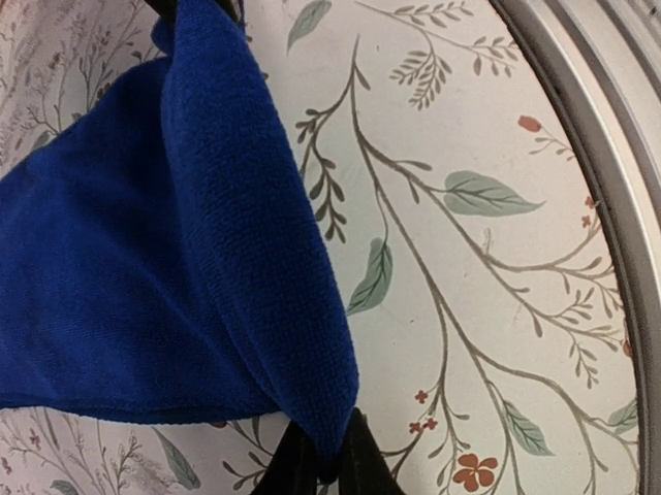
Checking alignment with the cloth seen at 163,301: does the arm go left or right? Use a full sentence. Measured against the claw, the cloth seen at 163,301 lies left.
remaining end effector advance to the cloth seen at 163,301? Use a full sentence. The remaining forward travel before the fingers are even with the cloth seen at 163,301 is 1.3 in.
